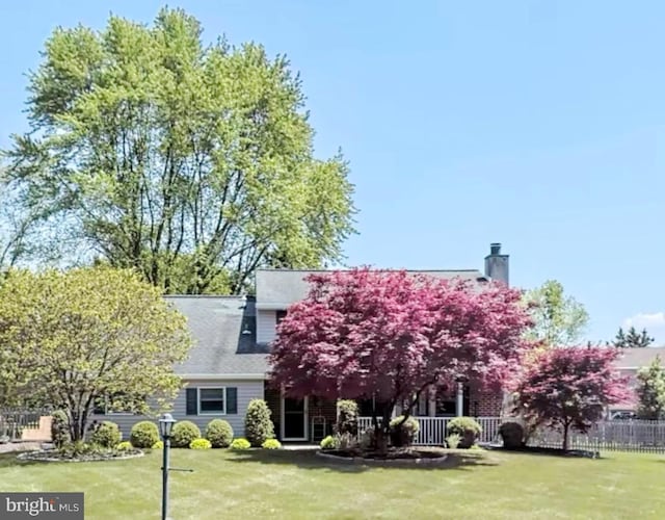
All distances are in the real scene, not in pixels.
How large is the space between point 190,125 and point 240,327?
464 inches

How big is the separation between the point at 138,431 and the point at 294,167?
18.3m

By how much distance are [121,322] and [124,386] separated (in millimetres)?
1692

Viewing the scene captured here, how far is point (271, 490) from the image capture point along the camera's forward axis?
13.2m

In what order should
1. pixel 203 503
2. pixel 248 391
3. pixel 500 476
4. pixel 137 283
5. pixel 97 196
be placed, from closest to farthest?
1. pixel 203 503
2. pixel 500 476
3. pixel 137 283
4. pixel 248 391
5. pixel 97 196

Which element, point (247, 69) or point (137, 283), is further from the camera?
point (247, 69)

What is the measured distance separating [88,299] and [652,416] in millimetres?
22344

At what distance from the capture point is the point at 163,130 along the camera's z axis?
108ft

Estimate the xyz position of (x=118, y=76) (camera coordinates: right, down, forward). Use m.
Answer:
(-9.46, -8.12, 32.16)

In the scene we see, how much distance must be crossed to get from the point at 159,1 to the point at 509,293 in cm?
2370

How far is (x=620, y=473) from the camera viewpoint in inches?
669

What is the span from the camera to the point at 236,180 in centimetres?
3422

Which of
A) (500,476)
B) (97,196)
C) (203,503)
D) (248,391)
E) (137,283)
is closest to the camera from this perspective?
(203,503)

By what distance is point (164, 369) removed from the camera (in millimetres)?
18703

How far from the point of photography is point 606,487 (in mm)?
14609

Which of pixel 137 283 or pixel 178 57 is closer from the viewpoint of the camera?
pixel 137 283

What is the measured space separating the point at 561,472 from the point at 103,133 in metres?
24.3

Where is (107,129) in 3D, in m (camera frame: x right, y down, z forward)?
(-9.91, -5.75, 32.00)

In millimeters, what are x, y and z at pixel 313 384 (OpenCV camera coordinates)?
(-474, 3062, 17906)

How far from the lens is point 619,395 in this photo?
20500mm

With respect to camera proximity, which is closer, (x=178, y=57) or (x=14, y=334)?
(x=14, y=334)

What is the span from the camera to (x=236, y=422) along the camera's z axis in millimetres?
22422

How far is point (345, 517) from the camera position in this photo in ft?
36.0
